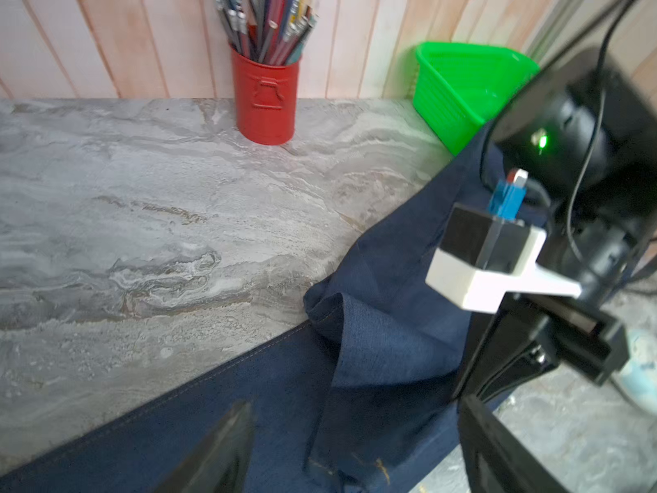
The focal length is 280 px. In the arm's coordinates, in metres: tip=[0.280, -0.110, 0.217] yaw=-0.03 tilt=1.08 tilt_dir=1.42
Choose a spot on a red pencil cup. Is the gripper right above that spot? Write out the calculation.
Red pencil cup: at (266, 86)
Where the gripper would land: (304, 442)
Offset right in the image: about -0.091 m
Offset up in the image: about 0.368 m
Image right, in the arm's axes = (cos(yaw), sin(yaw)) = (cos(-0.03), sin(-0.03)) = (1.000, -0.030)
Image up, in the arm's axes = (-sin(yaw), cos(yaw)) = (0.030, 1.000)
Move = offset right * image right + offset up * image up = -0.091 * (1.000, -0.030) + 0.368 * (0.030, 1.000) = (-0.080, 0.371) m
New position = tip + move = (0.280, -0.110) + (-0.080, 0.371) = (0.200, 0.261) m
Distance to move = sqrt((-0.080)^2 + 0.371^2) = 0.380 m
Lined up (within 0.02 m)? 0.380 >= 0.02, so no
